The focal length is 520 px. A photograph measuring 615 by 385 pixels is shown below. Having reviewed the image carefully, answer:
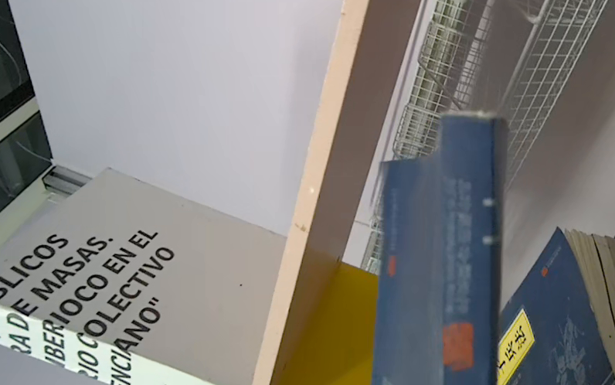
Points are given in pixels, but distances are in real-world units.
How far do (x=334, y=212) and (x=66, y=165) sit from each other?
0.77 m

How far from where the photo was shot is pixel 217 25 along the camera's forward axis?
0.71m

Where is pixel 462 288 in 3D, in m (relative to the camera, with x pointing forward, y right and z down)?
(0.075, 0.023, 0.013)

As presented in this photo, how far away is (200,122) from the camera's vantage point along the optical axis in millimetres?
828

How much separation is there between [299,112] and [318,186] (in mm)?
439

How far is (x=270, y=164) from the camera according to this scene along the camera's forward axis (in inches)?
32.29

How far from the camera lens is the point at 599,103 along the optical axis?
1.719ft

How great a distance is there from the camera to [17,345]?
1.552 ft

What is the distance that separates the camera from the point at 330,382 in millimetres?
477

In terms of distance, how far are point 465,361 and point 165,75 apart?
775mm

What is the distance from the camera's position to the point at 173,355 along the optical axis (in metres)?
0.43

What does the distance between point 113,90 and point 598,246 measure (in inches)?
28.60

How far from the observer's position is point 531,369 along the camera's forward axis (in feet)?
1.28

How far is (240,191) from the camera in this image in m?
0.89

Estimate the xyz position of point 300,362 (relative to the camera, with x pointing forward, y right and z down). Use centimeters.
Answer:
(48.9, 0.0, 13.9)

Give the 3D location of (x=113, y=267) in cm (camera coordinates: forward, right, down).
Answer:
(48.8, -14.5, 5.4)

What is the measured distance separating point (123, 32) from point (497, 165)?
30.89 inches

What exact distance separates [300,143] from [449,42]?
0.29 metres
